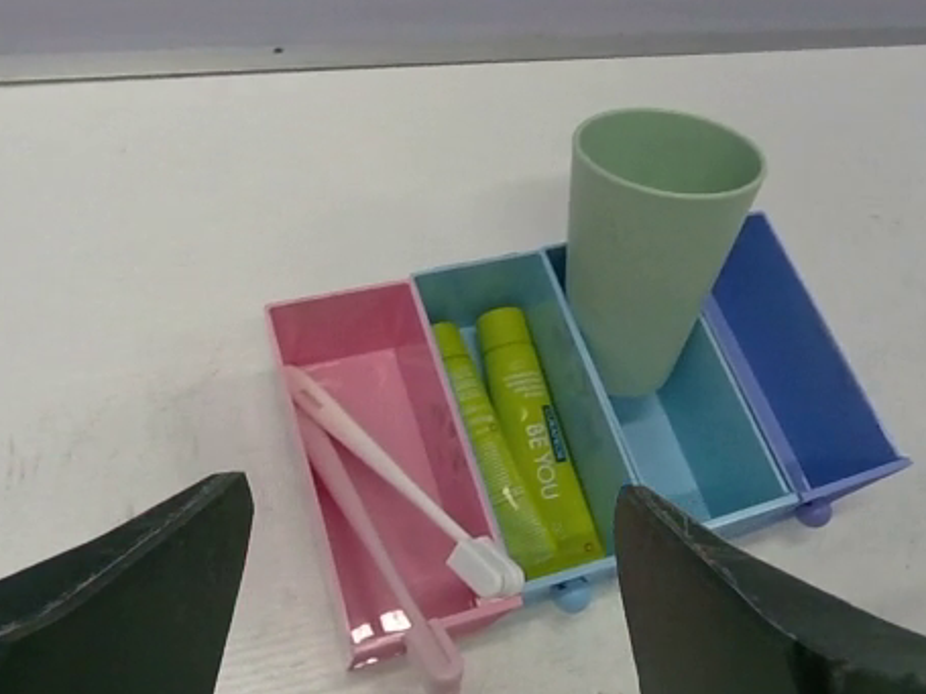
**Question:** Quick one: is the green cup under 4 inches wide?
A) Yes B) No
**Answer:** A

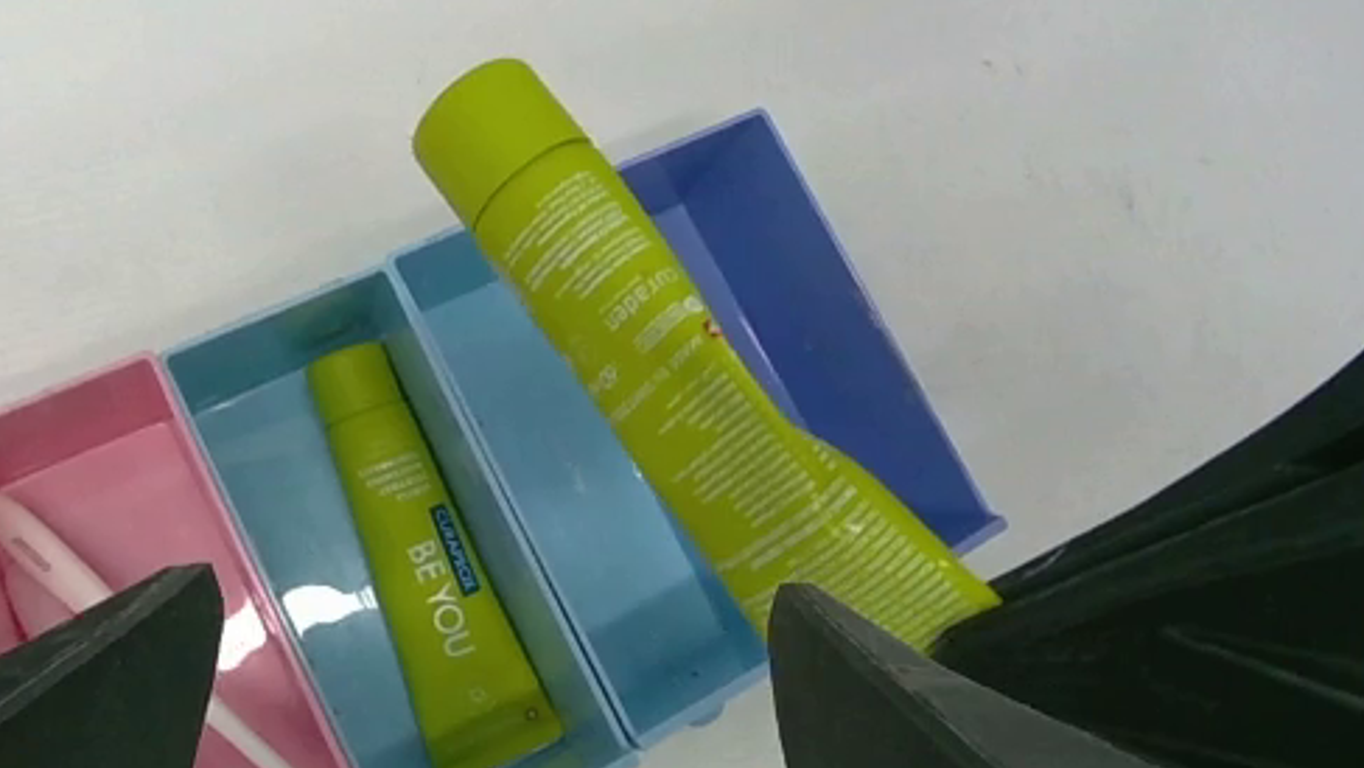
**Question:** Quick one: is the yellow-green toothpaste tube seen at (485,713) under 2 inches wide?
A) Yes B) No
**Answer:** A

